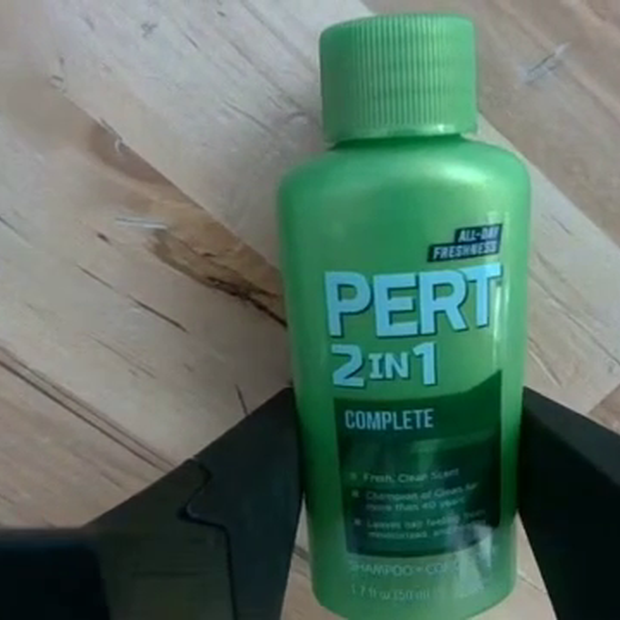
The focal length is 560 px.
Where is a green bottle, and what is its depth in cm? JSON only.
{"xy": [403, 209], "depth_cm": 7.5}
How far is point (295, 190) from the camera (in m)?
0.08
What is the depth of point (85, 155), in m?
0.10
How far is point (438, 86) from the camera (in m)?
0.07
